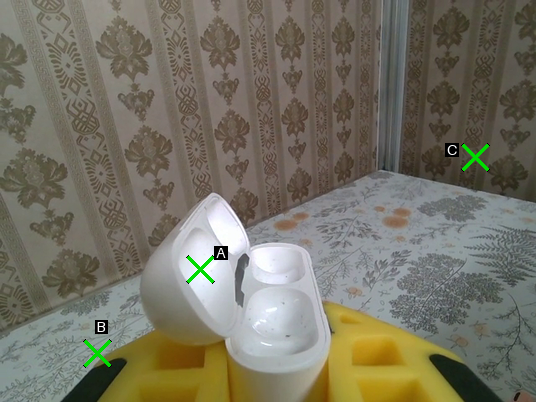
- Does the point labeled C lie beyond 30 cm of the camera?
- yes
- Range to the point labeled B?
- Estimated at 33.6 cm.
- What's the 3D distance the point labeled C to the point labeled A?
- 75.3 cm
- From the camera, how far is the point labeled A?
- Roughly 6.5 cm from the viewpoint.
